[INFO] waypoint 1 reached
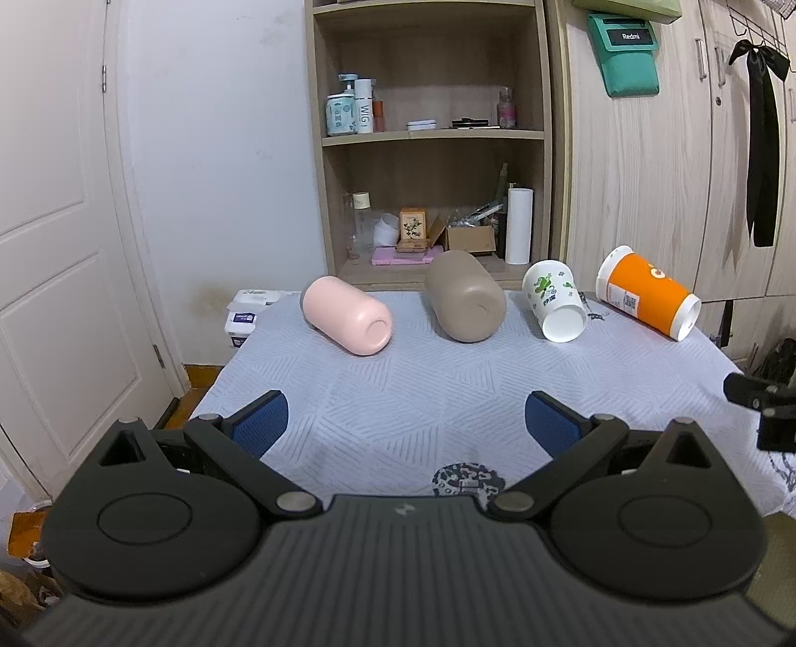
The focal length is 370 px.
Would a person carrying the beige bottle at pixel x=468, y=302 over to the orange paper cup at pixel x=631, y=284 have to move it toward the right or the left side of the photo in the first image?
right
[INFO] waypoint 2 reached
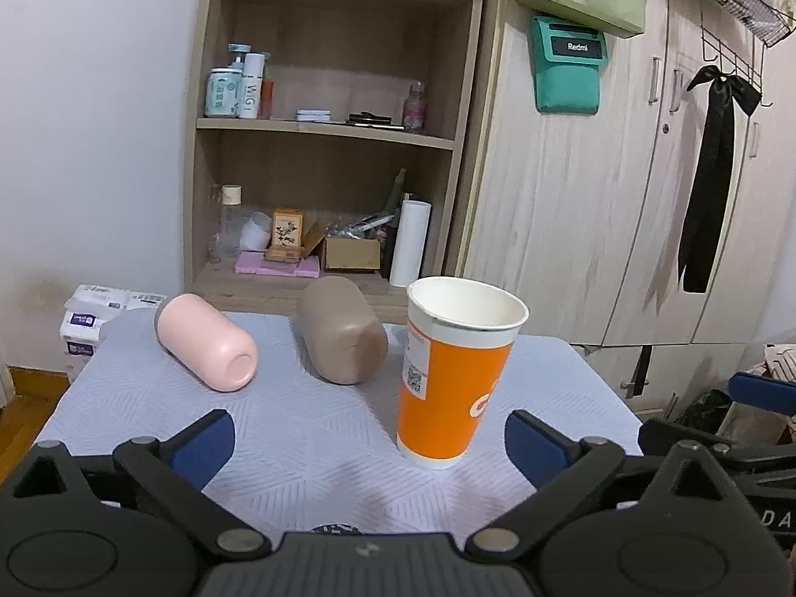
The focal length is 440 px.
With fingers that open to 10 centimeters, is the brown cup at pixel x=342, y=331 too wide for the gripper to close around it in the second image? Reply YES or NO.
NO
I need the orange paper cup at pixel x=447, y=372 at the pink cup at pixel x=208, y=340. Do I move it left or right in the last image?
left
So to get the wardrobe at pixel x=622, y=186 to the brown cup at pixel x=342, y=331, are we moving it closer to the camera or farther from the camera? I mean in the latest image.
closer
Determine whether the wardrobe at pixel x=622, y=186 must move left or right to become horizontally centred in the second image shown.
left
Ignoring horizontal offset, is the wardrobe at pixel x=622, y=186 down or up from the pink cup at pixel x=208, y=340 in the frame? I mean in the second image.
up
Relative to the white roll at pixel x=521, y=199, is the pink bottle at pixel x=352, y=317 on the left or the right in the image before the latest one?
left
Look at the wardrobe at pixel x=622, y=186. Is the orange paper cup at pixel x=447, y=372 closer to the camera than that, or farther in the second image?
closer
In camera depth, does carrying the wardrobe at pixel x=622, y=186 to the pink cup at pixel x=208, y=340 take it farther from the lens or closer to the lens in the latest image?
closer
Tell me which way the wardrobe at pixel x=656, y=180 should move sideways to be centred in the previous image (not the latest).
left
